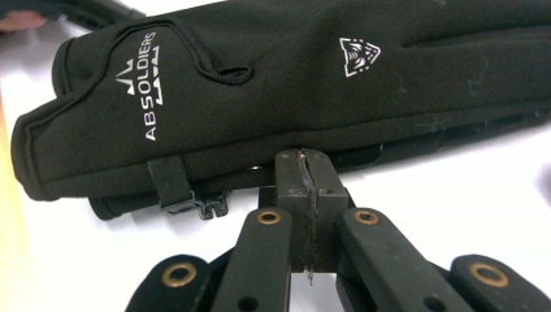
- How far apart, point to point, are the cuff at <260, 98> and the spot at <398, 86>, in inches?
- 2.2 in or so.
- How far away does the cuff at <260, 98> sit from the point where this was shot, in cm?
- It's about 9.9 cm away.
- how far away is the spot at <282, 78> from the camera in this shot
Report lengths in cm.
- The camera is 10.0 cm from the spot at <282, 78>.
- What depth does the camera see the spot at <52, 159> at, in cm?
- Depth: 9.7 cm.
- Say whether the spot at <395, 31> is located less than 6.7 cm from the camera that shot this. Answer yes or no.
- No
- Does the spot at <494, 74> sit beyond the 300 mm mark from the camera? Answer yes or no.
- No
